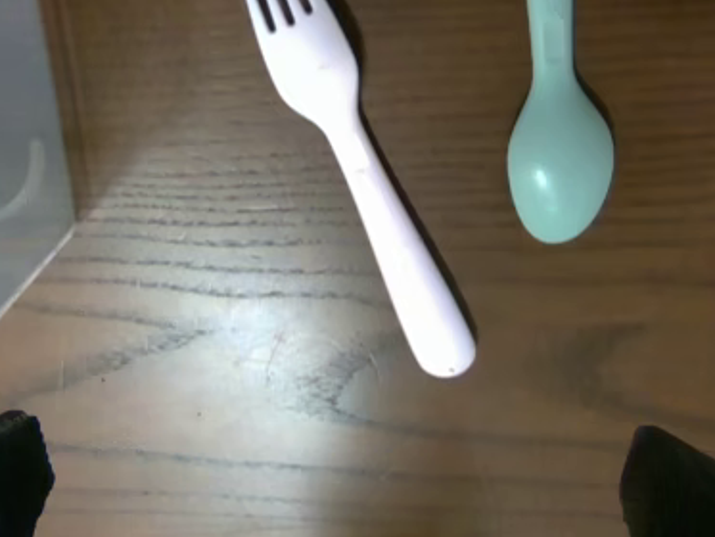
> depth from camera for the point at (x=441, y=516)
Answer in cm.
27
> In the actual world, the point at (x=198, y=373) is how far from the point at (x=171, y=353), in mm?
13
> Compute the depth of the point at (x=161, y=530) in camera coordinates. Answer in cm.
27
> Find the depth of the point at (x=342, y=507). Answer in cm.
27
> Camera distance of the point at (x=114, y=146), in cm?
20
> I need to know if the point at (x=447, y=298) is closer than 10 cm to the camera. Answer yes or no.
no
